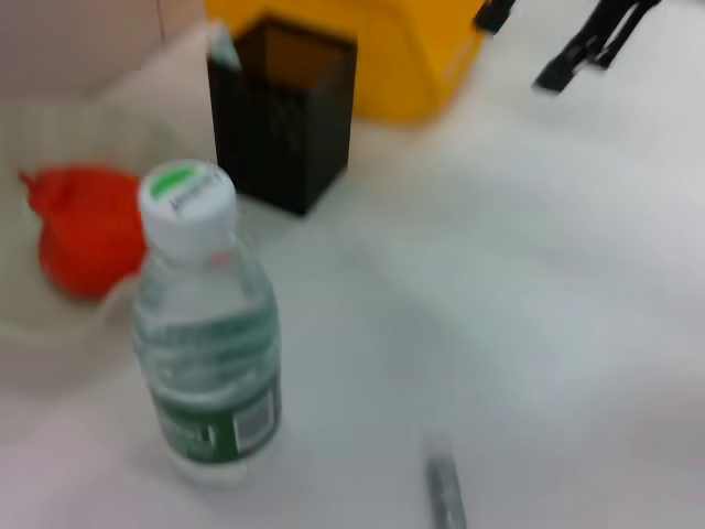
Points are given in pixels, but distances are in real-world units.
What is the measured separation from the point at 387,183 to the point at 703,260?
0.230 meters

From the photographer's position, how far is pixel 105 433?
0.359 meters

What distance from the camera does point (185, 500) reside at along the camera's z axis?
33.6 cm

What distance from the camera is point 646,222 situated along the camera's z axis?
499 millimetres

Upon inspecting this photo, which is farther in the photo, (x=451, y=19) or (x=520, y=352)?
(x=451, y=19)

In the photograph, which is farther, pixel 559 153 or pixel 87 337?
pixel 559 153

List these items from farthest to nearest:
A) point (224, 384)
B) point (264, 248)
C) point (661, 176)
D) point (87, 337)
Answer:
point (661, 176) > point (264, 248) > point (87, 337) > point (224, 384)

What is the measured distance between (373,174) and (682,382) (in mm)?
257

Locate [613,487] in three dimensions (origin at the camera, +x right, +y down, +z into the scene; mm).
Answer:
(139, 114, 351)

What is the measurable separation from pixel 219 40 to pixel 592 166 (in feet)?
1.019

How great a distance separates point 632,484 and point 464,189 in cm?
24.6

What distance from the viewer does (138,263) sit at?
0.396 meters

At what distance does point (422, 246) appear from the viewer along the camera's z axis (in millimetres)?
469

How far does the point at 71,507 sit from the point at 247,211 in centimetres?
23.0

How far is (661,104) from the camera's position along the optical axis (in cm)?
61.5

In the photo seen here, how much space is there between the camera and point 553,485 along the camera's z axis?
349 mm

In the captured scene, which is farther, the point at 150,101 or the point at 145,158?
the point at 150,101

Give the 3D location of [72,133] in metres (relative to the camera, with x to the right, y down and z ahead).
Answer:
(-0.189, -0.093, 0.468)

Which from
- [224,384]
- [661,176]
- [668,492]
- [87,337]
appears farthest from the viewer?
[661,176]

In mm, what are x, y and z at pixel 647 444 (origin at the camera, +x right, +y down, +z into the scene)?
(165, 97, 370)

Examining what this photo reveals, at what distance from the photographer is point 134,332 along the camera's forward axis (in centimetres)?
26.8

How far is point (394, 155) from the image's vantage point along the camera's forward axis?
0.541 m

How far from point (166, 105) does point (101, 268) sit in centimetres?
23.5
